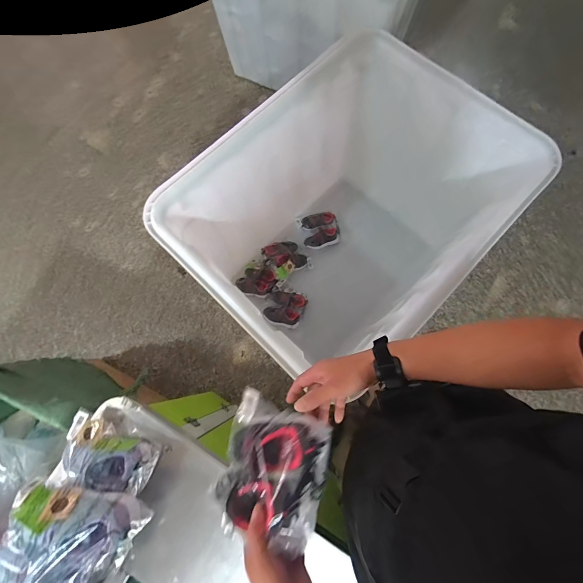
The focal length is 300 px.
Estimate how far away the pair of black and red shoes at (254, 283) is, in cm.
140.3
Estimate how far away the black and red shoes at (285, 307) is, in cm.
136.8
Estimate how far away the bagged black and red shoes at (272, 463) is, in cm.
44.4
